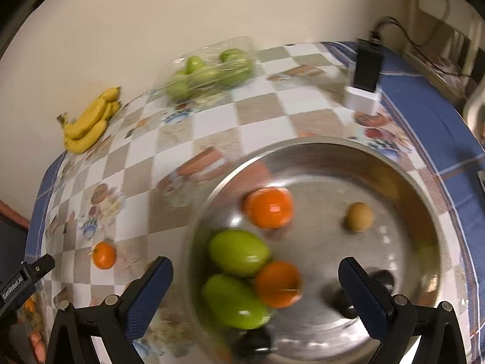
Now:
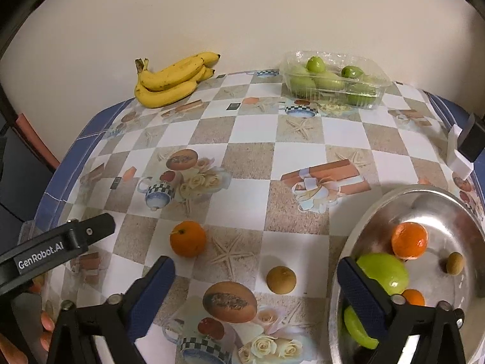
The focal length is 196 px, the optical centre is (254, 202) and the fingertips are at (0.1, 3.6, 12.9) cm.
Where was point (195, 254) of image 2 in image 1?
[110, 265]
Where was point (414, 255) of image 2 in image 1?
[273, 223]
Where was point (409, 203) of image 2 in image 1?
[270, 166]
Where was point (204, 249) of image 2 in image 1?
[116, 260]
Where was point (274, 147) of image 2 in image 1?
[154, 160]
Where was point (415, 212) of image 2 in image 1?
[284, 174]
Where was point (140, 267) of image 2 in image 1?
[89, 287]
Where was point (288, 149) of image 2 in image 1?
[163, 157]
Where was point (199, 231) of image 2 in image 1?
[108, 247]
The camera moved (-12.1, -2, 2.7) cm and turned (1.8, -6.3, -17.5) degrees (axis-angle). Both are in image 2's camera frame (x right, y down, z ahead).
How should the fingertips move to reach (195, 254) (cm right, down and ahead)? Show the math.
In image 1: (110, 265)
Lens distortion: too large to triangulate
Depth ≈ 17.9 cm
Right of the camera ≈ -5.7 cm
Down from the camera ≈ 5.0 cm
From the fingertips = (right, down, depth) − fingertips = (-5.7, 5.0, 17.9) − (0.1, 3.6, 12.9) = (-5.8, 1.4, 5.0) cm
If I closed now, would that point be between the fingertips? no
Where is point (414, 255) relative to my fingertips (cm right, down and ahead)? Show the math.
In image 1: (273, 223)
Lens distortion: too large to triangulate
Depth ≈ 13.0 cm
Right of the camera ≈ 14.7 cm
Down from the camera ≈ 4.9 cm
From the fingertips = (right, down, depth) − fingertips = (14.7, 4.9, 13.0) − (0.1, 3.6, 12.9) = (14.6, 1.3, 0.1) cm
If I closed now, would that point be between the fingertips? no
